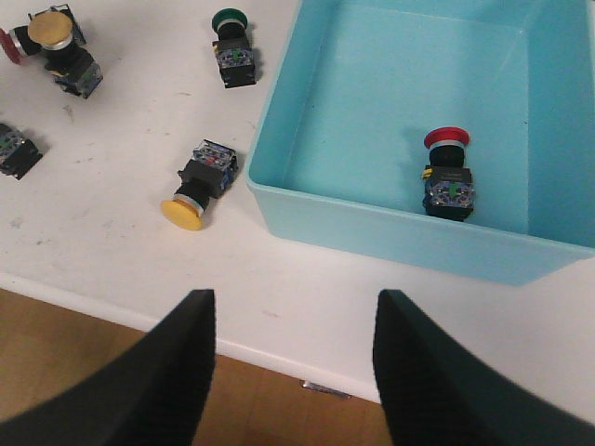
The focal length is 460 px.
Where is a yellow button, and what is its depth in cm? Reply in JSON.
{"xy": [178, 211], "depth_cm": 39.0}
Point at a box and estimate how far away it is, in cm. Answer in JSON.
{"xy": [376, 73], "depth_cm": 48.2}
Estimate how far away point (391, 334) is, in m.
0.101
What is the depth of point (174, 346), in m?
0.084
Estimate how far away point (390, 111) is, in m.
0.461
